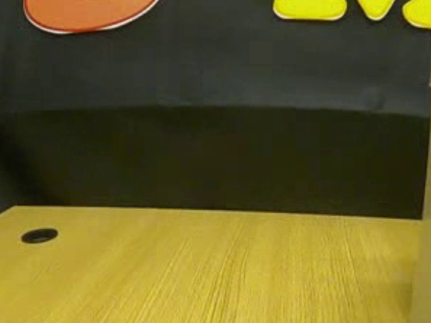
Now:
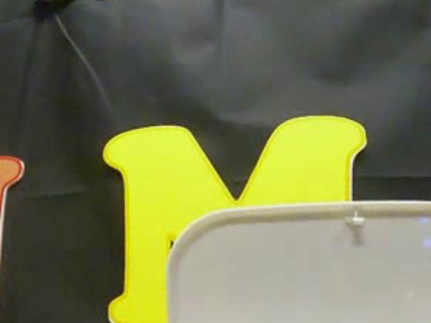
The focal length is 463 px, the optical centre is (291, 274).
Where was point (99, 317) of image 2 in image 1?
[264, 9]
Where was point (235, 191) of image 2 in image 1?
out of view
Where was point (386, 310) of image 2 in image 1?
out of view
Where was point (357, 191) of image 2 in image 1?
out of view
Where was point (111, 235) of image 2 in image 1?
out of view
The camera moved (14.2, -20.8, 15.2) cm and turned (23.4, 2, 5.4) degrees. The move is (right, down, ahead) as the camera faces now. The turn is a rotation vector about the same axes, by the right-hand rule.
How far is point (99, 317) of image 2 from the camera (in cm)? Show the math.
Match in image 1: (264, 9)
Lens distortion: too large to triangulate
Estimated depth ≈ 51.1 cm
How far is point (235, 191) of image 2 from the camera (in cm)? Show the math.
Match in image 1: out of view, so can't triangulate
Estimated depth ≈ 54.4 cm
